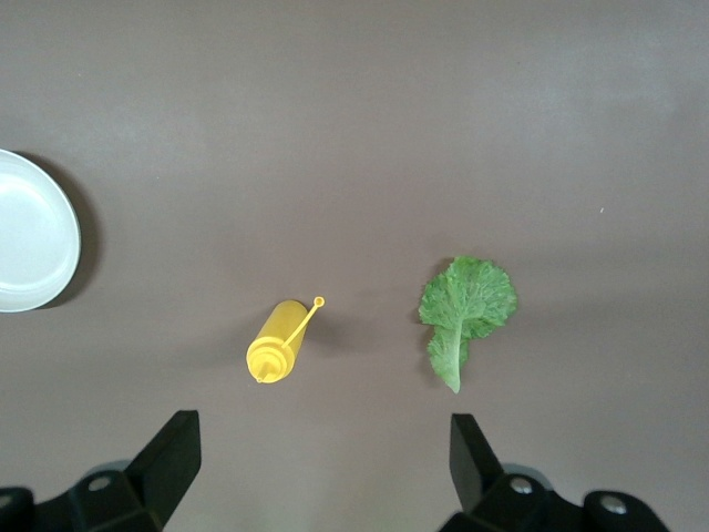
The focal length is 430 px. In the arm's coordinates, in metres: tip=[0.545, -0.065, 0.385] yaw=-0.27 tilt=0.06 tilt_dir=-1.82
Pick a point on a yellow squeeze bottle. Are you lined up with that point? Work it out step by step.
Yellow squeeze bottle: pixel (271, 354)
Going straight down, the gripper lands at: (345, 261)
Offset right in the image: about -0.070 m
Offset up in the image: about -0.066 m
Image right, in the arm's axes = (cos(yaw), sin(yaw)) = (cos(-0.27), sin(-0.27)) = (0.964, -0.267)
Image up, in the arm's axes = (-sin(yaw), cos(yaw)) = (0.267, 0.964)
Move = offset right * image right + offset up * image up = -0.070 * (0.964, -0.267) + (-0.066) * (0.267, 0.964) = (-0.085, -0.045) m
Target = tip + move = (0.545, -0.065) + (-0.085, -0.045) = (0.460, -0.110) m
Distance to move = sqrt((-0.085)^2 + (-0.045)^2) = 0.096 m
Lined up (within 0.02 m)? 0.096 >= 0.02, so no
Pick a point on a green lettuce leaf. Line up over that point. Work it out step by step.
Green lettuce leaf: pixel (469, 299)
Going straight down, the gripper lands at: (345, 261)
Offset right in the image: about 0.155 m
Offset up in the image: about -0.049 m
Image right, in the arm's axes = (cos(yaw), sin(yaw)) = (cos(-0.27), sin(-0.27)) = (0.964, -0.267)
Image up, in the arm's axes = (-sin(yaw), cos(yaw)) = (0.267, 0.964)
Move = offset right * image right + offset up * image up = 0.155 * (0.964, -0.267) + (-0.049) * (0.267, 0.964) = (0.136, -0.089) m
Target = tip + move = (0.545, -0.065) + (0.136, -0.089) = (0.681, -0.154) m
Distance to move = sqrt(0.136^2 + (-0.089)^2) = 0.163 m
Lined up before the move (within 0.02 m)? 0.163 >= 0.02, so no
